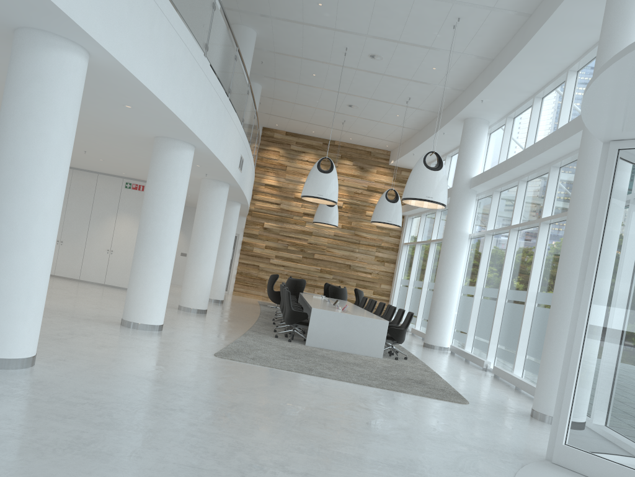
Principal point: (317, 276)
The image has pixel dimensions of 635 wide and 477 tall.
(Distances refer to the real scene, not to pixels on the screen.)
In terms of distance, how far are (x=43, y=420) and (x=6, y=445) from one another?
1.75 ft

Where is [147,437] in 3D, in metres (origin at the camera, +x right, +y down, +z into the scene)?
(-1.23, 1.16, 3.96)

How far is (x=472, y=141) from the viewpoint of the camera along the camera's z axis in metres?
14.4

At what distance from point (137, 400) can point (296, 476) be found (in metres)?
1.84

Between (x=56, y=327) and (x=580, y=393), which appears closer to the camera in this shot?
(x=580, y=393)

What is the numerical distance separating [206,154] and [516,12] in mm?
6177

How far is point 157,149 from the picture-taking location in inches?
347

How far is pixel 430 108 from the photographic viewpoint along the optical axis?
52.3ft

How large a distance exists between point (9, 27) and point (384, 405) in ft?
17.9

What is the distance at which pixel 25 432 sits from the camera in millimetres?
3639

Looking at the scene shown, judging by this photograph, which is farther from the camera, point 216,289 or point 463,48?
point 216,289

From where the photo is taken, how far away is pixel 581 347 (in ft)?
17.1

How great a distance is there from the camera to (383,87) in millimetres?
14946

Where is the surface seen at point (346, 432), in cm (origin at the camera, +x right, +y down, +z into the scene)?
(26, 142, 503)

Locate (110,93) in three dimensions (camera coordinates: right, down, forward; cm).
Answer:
(-253, -224, 673)

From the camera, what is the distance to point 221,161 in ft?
33.4

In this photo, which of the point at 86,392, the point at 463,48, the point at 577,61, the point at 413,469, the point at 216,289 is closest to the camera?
the point at 413,469

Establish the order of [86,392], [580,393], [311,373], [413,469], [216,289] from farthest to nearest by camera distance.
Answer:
[216,289] → [311,373] → [580,393] → [86,392] → [413,469]

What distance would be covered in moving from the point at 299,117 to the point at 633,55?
54.1ft

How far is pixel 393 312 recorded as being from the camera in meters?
12.5

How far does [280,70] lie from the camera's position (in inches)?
594

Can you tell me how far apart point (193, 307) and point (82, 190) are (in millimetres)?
5527

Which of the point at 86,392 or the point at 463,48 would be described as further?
the point at 463,48
